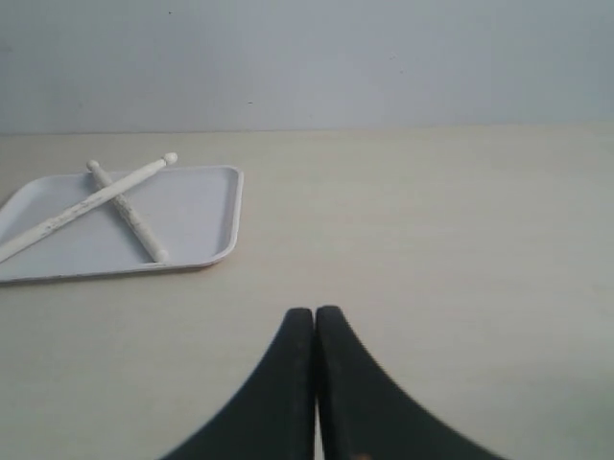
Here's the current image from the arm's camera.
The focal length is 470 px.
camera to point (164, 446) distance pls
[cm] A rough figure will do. 30
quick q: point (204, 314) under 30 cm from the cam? No.
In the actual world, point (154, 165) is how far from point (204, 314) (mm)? 226
